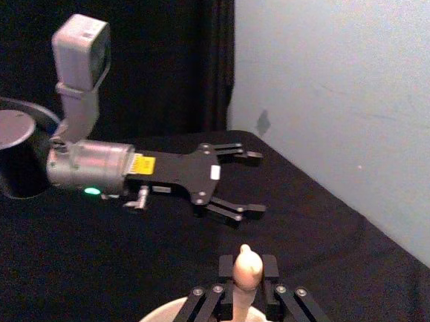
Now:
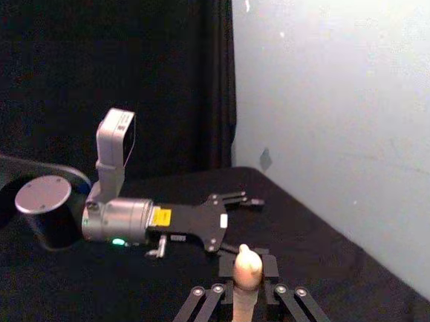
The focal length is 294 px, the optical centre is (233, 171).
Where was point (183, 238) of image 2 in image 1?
[168, 190]
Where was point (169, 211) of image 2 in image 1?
[153, 159]
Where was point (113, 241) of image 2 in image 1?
[86, 190]
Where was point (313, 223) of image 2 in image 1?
[312, 189]
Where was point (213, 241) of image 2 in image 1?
[202, 194]
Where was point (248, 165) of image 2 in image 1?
[244, 128]
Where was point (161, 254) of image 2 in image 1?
[141, 206]
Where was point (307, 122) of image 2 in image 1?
[312, 78]
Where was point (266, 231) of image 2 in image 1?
[261, 194]
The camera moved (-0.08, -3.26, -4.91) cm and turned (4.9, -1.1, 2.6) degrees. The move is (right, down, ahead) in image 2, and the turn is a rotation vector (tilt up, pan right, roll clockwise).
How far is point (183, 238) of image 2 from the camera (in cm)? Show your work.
In image 1: (168, 190)
Lens distortion: small
Without the rotation = (168, 190) rotated by (-4.9, 1.1, -2.6) degrees = (175, 218)
Shift in y = 218 − 238 = -20 px
Pixels from centre = 218 − 171 = 47 px
Depth = (focal length × move down − pixels from centre × move ahead) ÷ shift = (294 × (-3.26) − 47 × (-4.91)) ÷ (-20) = (-958.44 − (-230.77)) ÷ (-20) = -727.67 ÷ (-20) = 36.4 cm
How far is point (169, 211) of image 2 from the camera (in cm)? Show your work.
In image 1: (153, 159)
Lens distortion: small
Without the rotation = (153, 159) rotated by (-4.9, 1.1, -2.6) degrees = (159, 188)
Shift in y = 188 − 211 = -23 px
Pixels from centre = 188 − 171 = 17 px
Depth = (focal length × move down − pixels from centre × move ahead) ÷ shift = (294 × (-3.26) − 17 × (-4.91)) ÷ (-23) = (-958.44 − (-83.47)) ÷ (-23) = -874.97 ÷ (-23) = 38.0 cm
